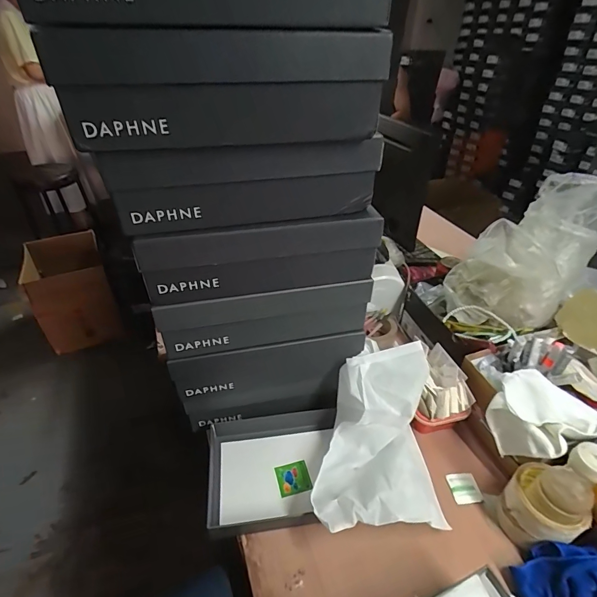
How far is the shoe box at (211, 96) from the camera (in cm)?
39.5
